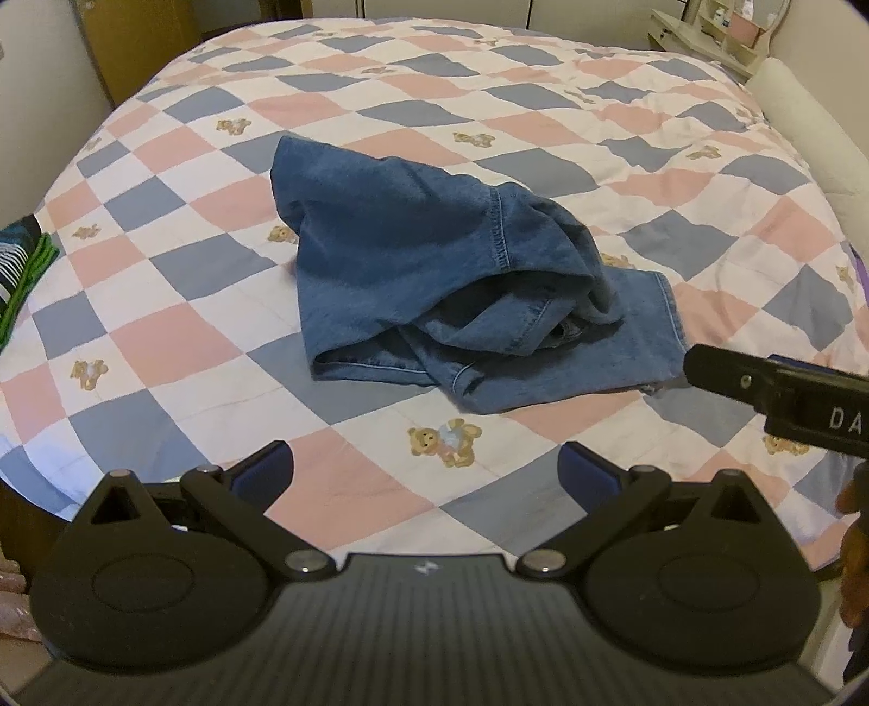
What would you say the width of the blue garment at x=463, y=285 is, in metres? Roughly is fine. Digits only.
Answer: 0.23
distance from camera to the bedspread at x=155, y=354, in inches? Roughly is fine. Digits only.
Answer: 17
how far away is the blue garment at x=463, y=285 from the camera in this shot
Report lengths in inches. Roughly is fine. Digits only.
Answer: 16
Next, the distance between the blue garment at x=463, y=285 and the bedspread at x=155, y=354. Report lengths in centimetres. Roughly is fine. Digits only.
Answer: 40
